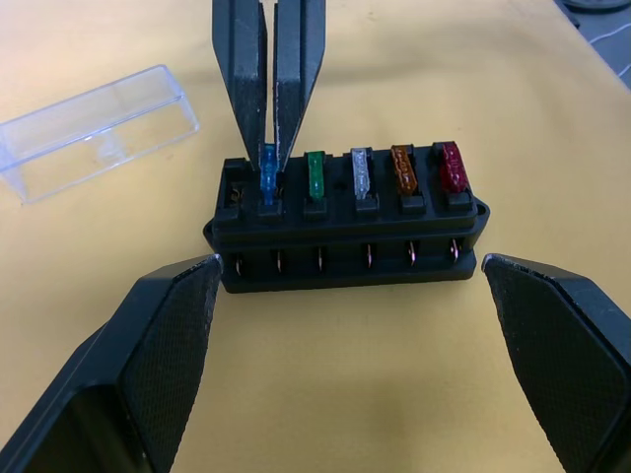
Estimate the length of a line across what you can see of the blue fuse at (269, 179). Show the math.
Physical size ≈ 2.2 cm
Edge pixels: (269, 144), (269, 204)
Apparent size = 204 - 144 = 60 px
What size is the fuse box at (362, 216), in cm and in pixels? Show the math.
Physical size ≈ 10.6 cm
Edge pixels: (205, 226), (488, 208)
Apparent size = √((488 - 205)² + (226 - 208)²) = 284 px
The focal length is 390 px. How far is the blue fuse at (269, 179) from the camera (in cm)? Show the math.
Depth = focal length · physical size / apparent size = 390 · 2.2 / 60 = 14.3 cm
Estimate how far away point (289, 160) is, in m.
0.14
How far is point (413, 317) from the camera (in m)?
0.14
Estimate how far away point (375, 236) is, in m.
0.13
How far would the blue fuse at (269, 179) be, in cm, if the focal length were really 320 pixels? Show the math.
Depth = focal length · physical size / apparent size = 320 · 2.2 / 60 = 11.7 cm
